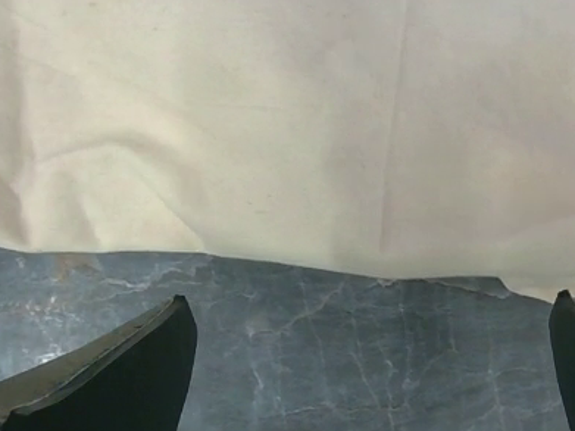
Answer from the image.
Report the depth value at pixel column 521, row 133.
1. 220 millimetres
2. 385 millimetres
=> 1. 220 millimetres
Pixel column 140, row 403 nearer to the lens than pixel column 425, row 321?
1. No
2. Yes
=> 2. Yes
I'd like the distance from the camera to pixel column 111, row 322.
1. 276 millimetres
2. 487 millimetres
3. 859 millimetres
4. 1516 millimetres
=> 1. 276 millimetres
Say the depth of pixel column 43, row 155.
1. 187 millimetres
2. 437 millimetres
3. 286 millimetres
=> 3. 286 millimetres
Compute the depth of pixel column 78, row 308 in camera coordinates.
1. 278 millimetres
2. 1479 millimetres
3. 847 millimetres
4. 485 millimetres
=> 1. 278 millimetres
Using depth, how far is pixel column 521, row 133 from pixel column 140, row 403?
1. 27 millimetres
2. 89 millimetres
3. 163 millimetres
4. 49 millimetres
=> 3. 163 millimetres
